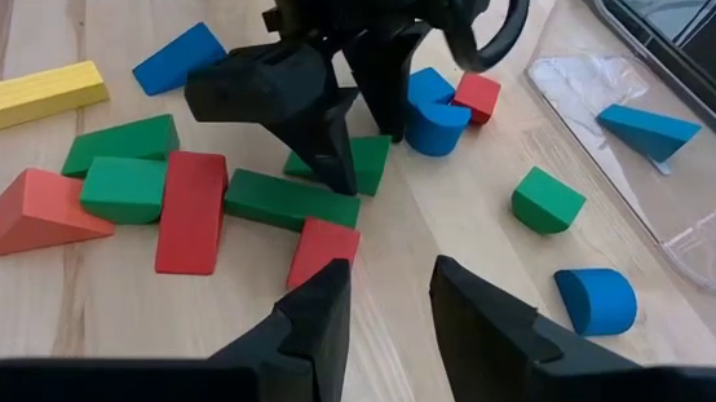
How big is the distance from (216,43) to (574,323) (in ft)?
0.938

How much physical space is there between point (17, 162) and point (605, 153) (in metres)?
0.395

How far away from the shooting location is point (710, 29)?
36.2 cm

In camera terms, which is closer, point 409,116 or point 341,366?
point 341,366

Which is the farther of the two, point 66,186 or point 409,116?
point 409,116

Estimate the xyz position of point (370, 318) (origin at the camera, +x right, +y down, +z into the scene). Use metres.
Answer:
(0.006, 0.061, 0.219)

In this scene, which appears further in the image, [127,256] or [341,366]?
[127,256]

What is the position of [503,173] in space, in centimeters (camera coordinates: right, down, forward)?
(10.2, -1.9, 29.4)

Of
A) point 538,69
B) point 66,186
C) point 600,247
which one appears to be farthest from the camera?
point 538,69

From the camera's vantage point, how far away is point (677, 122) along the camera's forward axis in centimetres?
32.4

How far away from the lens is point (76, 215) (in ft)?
0.687

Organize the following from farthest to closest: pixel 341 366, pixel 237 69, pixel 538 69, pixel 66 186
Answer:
pixel 538 69, pixel 66 186, pixel 237 69, pixel 341 366

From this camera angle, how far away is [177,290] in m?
0.211

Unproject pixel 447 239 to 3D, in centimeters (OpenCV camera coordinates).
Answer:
(5.4, 2.3, 25.5)

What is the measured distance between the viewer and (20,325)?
0.623ft

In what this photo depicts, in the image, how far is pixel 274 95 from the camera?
15.6 centimetres

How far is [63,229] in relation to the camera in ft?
0.676

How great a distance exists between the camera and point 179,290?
21.1 cm

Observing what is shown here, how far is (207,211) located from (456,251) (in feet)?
0.472

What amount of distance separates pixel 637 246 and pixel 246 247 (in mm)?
251

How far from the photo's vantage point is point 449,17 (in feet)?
0.587

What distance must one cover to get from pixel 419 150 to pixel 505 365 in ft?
0.766

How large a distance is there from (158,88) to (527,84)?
292 millimetres
